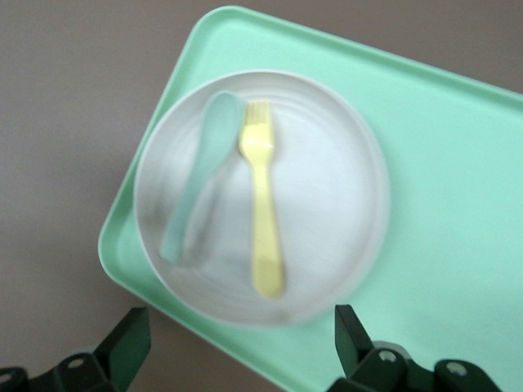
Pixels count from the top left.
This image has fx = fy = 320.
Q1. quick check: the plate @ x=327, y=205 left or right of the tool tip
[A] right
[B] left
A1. A

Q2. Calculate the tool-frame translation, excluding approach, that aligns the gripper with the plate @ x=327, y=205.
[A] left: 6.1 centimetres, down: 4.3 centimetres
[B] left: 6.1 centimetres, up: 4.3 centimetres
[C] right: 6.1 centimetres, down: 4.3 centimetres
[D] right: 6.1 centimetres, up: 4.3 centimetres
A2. D

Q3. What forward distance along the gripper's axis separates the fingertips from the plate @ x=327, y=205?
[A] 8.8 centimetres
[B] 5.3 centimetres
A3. A

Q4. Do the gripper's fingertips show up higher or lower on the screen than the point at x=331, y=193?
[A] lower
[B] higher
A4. A

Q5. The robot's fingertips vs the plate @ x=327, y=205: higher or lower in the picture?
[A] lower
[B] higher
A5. A

